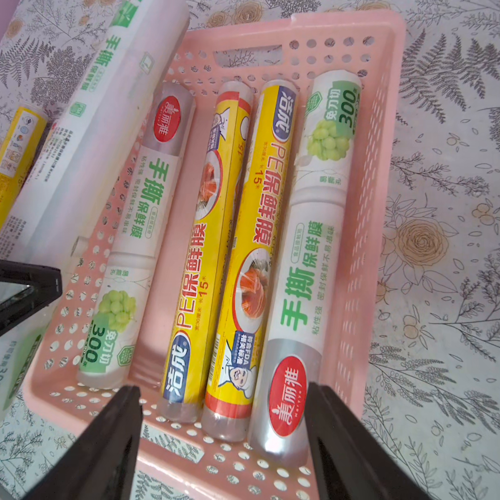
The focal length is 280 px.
Query: How big is the sideways gap from the hand to the basket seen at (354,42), and which way? No need to be exact.
Result: right: 11cm
Query: In gripper-forward terms, how far away is the basket from the tips? No need to be exact.
Result: 22cm
